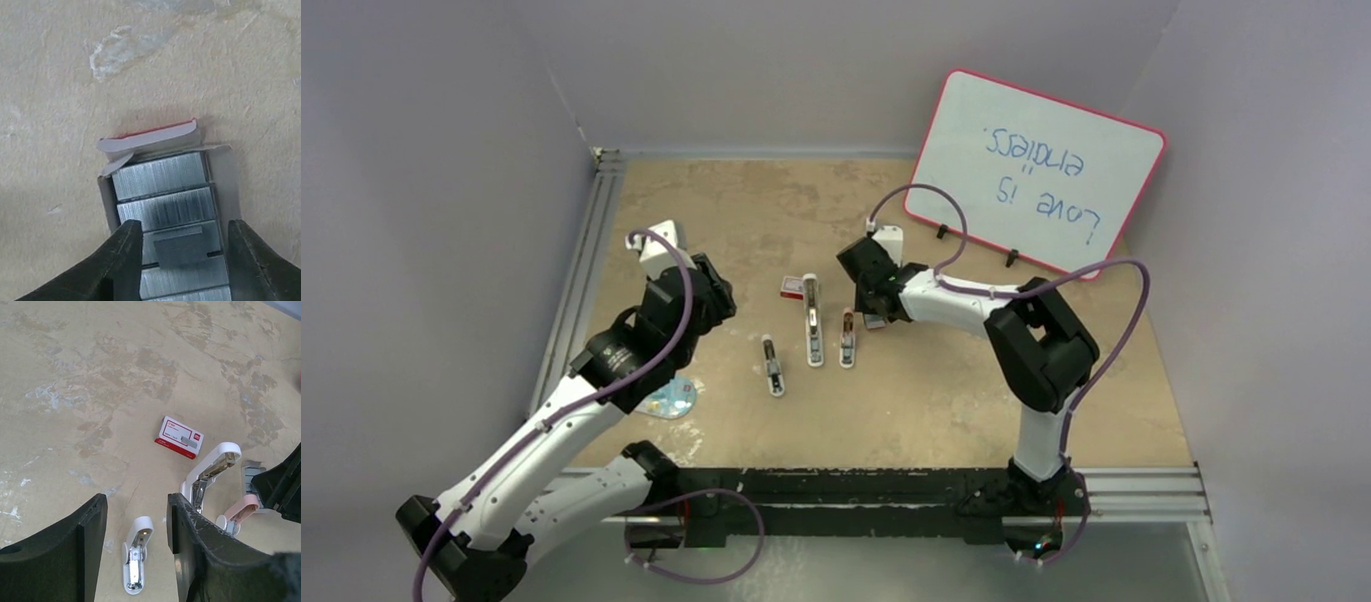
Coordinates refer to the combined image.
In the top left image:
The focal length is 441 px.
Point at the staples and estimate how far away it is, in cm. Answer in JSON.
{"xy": [162, 180], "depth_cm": 15.9}
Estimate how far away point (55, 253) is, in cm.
17.4
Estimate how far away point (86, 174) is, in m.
0.167
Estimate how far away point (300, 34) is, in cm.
15.5
